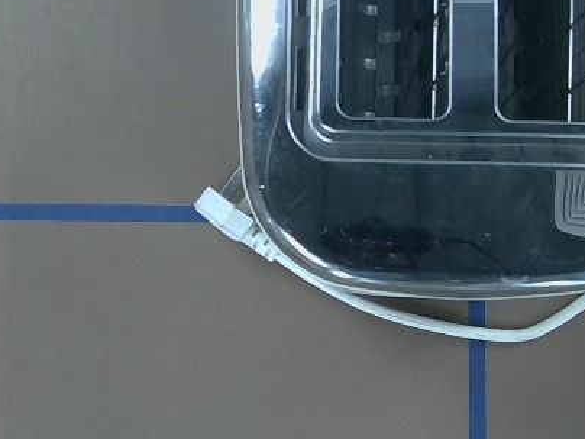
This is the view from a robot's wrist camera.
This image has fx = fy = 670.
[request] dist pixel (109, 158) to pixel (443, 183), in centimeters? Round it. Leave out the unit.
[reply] 26
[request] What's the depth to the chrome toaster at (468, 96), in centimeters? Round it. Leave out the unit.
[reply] 22
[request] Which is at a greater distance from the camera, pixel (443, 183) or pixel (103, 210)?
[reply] pixel (103, 210)
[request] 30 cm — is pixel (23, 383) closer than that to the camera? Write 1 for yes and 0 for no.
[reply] 0
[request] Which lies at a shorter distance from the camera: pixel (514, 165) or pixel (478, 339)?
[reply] pixel (514, 165)
